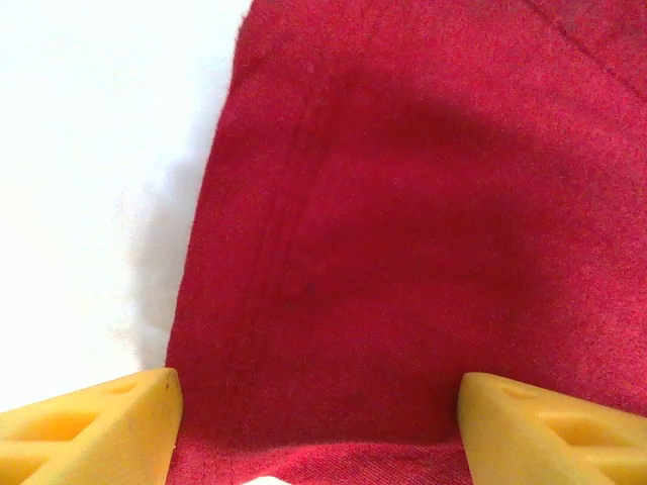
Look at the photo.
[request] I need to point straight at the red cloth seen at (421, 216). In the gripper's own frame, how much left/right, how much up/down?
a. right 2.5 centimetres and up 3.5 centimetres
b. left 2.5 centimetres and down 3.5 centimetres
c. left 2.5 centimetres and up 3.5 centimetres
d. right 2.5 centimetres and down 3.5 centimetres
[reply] a
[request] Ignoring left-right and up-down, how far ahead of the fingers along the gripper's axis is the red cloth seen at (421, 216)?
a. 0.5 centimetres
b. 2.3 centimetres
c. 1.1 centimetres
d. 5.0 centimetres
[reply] b
